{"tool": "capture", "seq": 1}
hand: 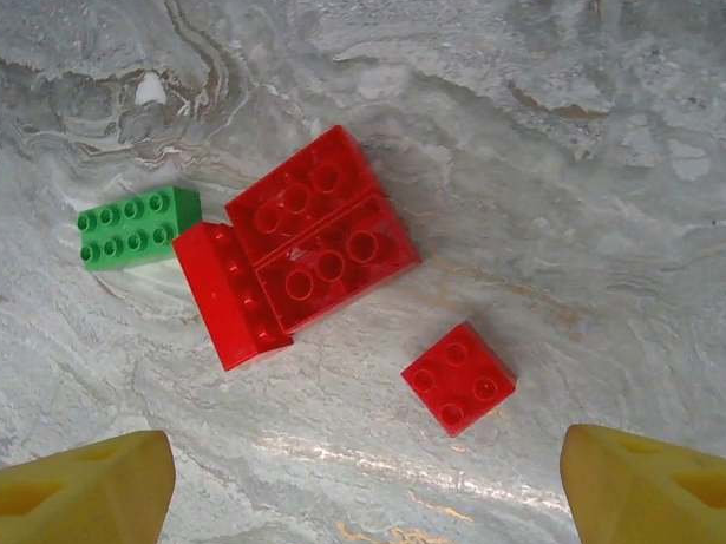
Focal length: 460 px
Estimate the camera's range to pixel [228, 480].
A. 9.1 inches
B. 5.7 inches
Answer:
A.
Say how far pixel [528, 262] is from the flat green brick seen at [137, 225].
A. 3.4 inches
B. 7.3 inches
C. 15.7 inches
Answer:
B.
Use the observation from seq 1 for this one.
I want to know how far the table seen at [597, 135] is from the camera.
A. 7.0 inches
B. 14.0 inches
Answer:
A.
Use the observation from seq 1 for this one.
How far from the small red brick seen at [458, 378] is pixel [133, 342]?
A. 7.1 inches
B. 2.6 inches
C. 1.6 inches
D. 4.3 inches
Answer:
A.
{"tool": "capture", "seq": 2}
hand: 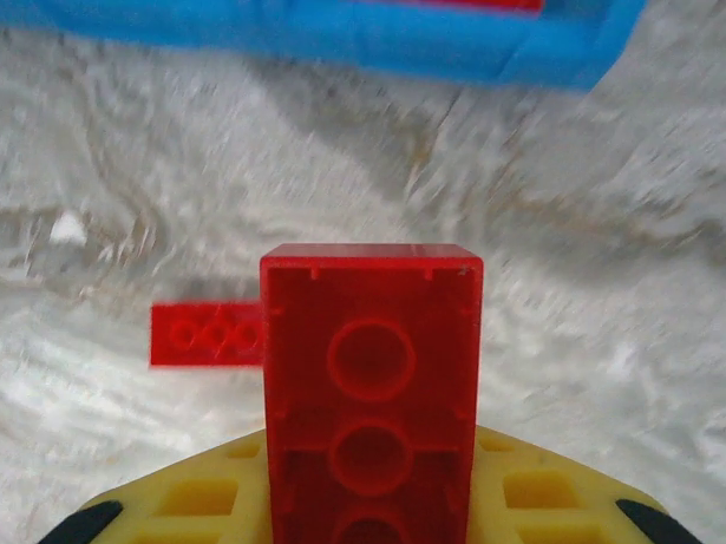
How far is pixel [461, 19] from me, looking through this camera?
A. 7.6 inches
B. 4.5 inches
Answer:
A.
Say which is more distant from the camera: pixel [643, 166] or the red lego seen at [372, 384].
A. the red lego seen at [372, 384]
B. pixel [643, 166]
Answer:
B.
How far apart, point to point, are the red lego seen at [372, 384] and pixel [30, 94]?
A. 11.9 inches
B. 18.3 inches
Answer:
A.
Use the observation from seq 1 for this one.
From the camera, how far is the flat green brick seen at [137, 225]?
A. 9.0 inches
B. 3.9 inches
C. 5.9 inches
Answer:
A.
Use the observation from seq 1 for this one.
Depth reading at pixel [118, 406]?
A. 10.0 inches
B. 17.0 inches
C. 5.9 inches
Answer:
A.
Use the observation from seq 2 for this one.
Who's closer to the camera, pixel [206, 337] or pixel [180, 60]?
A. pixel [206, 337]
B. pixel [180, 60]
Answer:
A.
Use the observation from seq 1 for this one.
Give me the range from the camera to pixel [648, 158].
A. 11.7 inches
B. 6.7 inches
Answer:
B.
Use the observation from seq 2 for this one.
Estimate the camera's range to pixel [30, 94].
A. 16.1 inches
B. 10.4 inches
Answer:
B.
